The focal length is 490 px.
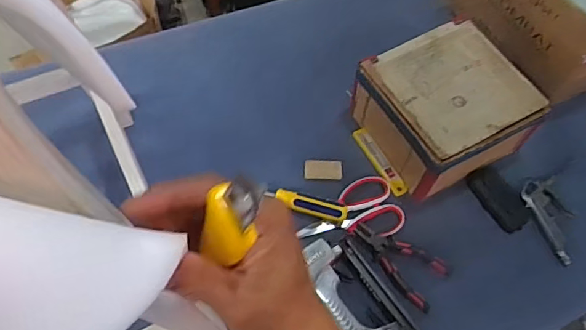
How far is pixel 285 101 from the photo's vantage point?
87.9 cm

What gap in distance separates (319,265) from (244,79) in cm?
38.7

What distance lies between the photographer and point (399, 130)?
74.3cm

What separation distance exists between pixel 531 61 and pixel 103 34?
1.232 metres

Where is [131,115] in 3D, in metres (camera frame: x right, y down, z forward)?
(-0.282, -0.087, 0.854)

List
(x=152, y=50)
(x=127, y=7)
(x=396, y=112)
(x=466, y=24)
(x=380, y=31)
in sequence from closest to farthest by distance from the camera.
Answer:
(x=396, y=112) < (x=466, y=24) < (x=152, y=50) < (x=380, y=31) < (x=127, y=7)

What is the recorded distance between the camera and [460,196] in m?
0.796

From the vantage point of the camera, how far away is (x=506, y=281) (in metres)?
0.768

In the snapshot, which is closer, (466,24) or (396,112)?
(396,112)

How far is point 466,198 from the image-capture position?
0.796m

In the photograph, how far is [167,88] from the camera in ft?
2.872

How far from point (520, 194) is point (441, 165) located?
185 millimetres

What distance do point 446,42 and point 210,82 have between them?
0.415 m

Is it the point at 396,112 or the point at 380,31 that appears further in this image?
the point at 380,31

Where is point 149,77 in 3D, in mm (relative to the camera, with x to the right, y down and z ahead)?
(-260, -159, 887)

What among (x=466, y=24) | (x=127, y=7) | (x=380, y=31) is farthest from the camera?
(x=127, y=7)

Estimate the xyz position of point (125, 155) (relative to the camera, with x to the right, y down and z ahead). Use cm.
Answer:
(-22.2, -1.3, 64.8)

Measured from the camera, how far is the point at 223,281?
26.1cm

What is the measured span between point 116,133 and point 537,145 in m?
0.645

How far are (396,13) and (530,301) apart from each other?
63.7 cm

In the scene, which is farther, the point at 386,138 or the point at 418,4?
the point at 418,4

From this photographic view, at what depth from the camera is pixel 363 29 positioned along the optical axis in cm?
104.4

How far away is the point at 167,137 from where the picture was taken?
32.68 inches
